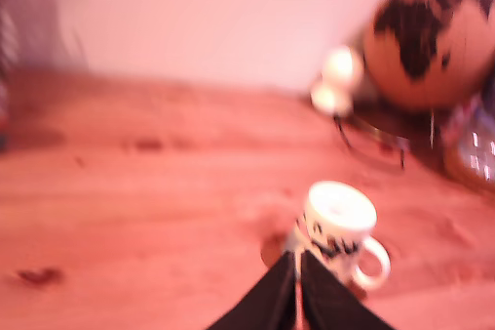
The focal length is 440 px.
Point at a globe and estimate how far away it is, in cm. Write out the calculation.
Location: (435, 40)
Edge pixels: (380, 6), (487, 77)
Apparent size = √((487 - 380)² + (77 - 6)²) = 128 px
Real size ≈ 21.4 cm
Distance = focal length · real size / apparent size = 440 · 21.4 / 128 = 73.6 cm
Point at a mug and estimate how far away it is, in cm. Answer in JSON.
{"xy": [332, 228], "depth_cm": 41.6}
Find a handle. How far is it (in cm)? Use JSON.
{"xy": [367, 282], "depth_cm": 47.1}
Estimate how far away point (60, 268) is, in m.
0.379
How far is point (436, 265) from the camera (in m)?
0.534
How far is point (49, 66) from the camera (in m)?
0.661
